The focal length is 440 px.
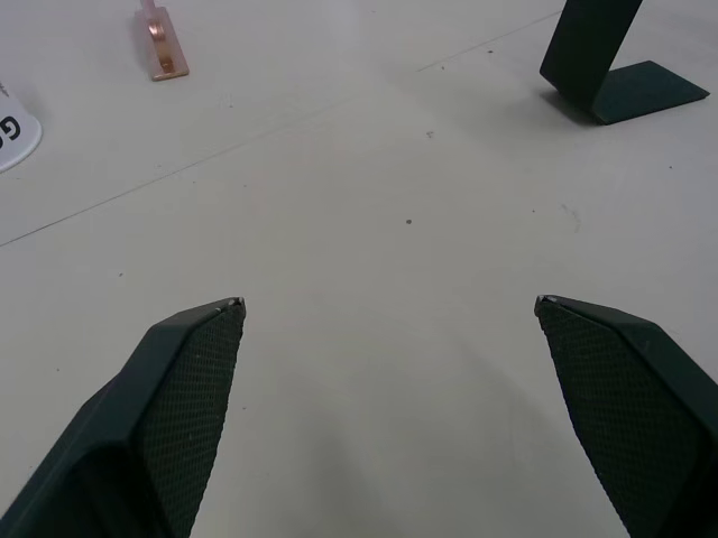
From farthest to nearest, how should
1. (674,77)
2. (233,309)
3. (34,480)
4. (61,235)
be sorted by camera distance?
(674,77), (61,235), (233,309), (34,480)

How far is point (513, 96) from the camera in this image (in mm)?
322

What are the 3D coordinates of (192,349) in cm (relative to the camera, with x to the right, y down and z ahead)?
(-2.7, 1.3, 7.3)

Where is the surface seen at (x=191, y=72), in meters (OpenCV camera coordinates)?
(-0.136, -0.166, 0.364)

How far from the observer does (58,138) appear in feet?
1.020

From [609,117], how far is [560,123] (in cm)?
3.2

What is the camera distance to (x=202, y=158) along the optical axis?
0.288 metres

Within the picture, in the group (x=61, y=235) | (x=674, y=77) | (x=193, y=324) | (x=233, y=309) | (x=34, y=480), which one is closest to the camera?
(x=34, y=480)

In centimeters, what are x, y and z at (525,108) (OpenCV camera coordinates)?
(12.4, -11.7, 31.3)

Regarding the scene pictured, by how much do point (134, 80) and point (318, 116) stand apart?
16.7 cm

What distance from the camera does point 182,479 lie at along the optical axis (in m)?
0.067

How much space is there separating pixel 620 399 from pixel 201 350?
0.072 metres

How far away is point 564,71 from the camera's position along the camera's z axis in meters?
0.281

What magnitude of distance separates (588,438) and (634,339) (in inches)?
0.92

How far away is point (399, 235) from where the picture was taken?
23.7cm

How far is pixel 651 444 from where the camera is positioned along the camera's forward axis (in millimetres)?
65

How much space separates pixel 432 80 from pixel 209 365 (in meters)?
0.321

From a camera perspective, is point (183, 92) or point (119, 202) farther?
point (183, 92)

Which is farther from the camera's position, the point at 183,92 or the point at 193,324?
the point at 183,92

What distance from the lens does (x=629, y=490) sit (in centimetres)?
7.0

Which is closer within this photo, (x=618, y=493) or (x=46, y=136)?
(x=618, y=493)

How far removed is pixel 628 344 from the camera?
2.78 inches

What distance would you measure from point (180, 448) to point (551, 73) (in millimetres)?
317
